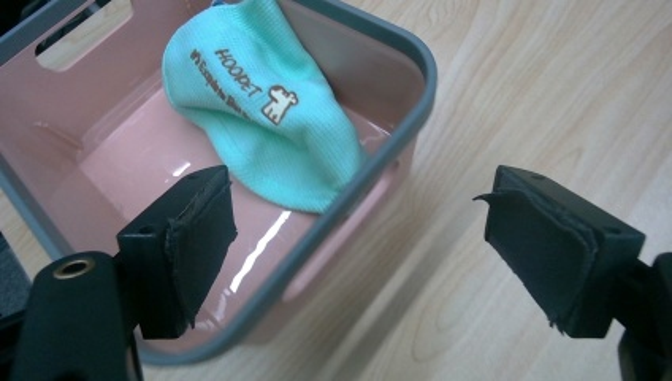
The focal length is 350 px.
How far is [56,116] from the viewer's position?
0.279m

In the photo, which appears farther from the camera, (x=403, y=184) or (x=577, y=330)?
(x=403, y=184)

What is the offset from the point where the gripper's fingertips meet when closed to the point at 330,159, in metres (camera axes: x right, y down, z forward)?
(-0.013, -0.021, 0.098)

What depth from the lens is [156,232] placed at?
67mm

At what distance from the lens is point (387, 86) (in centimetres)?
21.5

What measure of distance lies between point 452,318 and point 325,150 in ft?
0.408

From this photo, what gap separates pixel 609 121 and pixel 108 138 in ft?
1.278

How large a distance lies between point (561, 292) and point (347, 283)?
15.5cm

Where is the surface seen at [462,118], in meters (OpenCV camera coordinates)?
(0.093, -0.053, 0.253)

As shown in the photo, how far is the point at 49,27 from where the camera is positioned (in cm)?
25.0

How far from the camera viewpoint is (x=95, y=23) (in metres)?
0.350

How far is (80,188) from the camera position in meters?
0.259

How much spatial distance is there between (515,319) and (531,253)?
0.459ft

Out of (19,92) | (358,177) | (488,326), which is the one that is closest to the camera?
(358,177)

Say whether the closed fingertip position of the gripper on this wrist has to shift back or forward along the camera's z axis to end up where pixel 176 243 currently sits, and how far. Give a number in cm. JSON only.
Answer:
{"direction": "back", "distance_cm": 4.2}

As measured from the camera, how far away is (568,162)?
227 millimetres

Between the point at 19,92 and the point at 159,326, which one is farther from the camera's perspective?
the point at 19,92

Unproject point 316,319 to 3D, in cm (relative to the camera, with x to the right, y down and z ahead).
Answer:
(-1.2, 7.9, 21.2)

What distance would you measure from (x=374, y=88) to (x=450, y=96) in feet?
0.238

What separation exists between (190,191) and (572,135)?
251 mm

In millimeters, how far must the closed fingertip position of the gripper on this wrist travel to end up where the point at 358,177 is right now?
38

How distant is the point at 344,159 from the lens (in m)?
0.210

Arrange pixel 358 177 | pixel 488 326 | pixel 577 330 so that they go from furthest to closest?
1. pixel 488 326
2. pixel 358 177
3. pixel 577 330

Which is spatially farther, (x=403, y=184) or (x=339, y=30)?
(x=403, y=184)

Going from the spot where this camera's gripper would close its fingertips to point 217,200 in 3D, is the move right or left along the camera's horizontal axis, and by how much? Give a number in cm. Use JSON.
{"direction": "left", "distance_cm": 4.0}

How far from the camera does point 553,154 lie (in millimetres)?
231

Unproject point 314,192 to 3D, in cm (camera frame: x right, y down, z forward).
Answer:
(-1.4, 0.1, 22.9)
